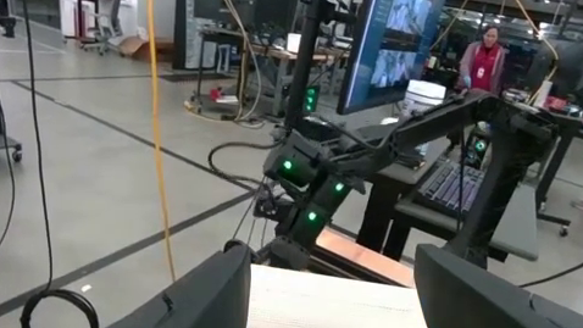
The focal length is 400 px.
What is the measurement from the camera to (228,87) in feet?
19.450

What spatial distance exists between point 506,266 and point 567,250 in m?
0.857

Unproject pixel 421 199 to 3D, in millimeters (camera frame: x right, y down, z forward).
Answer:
(363, 100, 1096)

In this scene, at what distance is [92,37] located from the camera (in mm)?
6657

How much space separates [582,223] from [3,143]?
513.7 cm

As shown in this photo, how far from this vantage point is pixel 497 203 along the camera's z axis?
0.616 m

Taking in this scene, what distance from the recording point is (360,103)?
113.5 centimetres

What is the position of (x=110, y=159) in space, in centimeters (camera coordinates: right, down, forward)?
(-154.4, -3.9, 337.1)

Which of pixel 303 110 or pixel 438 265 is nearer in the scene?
pixel 438 265

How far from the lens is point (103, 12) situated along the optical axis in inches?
256.65

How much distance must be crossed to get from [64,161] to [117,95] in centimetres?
216.9

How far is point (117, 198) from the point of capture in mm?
2781

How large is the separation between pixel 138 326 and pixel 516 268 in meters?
3.265

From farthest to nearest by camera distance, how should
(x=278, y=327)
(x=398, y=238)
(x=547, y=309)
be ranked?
1. (x=398, y=238)
2. (x=278, y=327)
3. (x=547, y=309)

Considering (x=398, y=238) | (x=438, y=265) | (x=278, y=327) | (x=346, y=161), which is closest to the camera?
(x=438, y=265)

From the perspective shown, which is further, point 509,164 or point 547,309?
point 509,164

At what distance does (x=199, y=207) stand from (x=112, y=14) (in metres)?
4.961

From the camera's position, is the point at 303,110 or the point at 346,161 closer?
the point at 346,161

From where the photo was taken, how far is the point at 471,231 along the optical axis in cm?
65.1

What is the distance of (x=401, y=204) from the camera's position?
1.099 m

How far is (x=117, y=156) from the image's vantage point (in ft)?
11.237

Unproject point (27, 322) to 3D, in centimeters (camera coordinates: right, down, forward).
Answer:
(-100.5, 60.3, 145.6)

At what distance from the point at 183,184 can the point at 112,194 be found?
1.873ft
